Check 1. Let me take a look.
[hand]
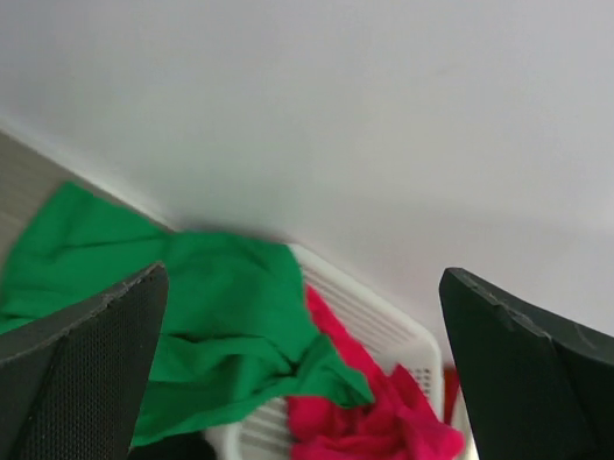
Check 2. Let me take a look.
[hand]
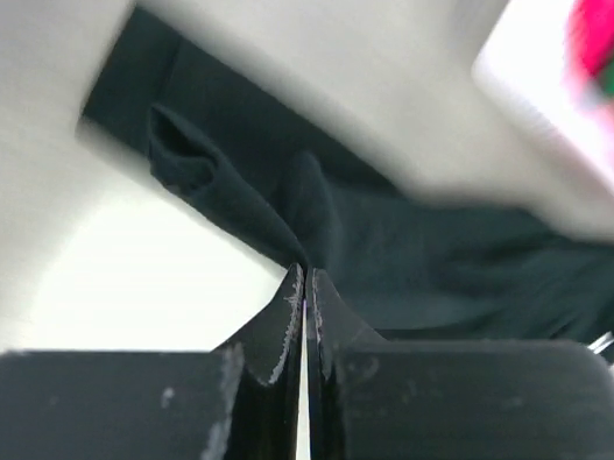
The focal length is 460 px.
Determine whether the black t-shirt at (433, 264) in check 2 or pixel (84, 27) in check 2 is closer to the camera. pixel (84, 27) in check 2
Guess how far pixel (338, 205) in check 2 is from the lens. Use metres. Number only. 0.381
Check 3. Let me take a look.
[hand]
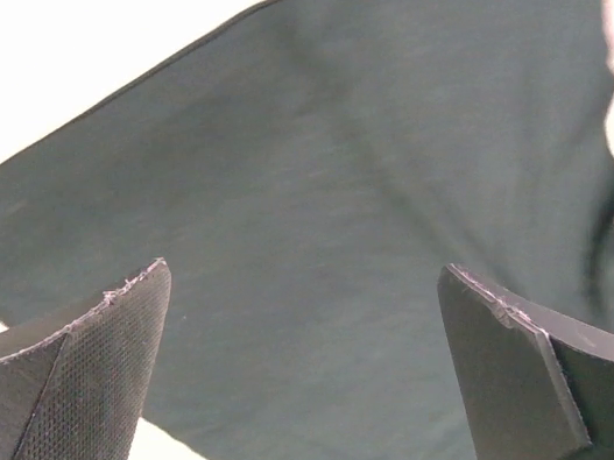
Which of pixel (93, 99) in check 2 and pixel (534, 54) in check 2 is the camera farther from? pixel (534, 54) in check 2
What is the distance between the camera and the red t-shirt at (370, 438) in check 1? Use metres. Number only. 0.563
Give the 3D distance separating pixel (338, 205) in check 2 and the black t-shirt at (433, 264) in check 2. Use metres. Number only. 0.123
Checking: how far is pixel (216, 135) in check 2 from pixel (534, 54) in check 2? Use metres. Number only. 0.325
